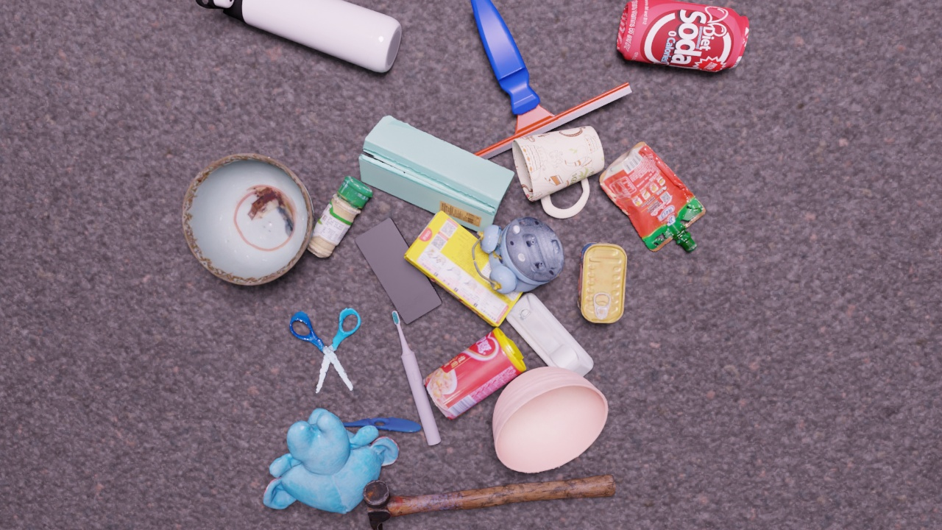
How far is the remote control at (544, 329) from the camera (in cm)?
89.4
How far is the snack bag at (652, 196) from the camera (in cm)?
86.8
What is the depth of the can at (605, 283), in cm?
86.6
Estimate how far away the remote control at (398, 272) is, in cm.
89.7
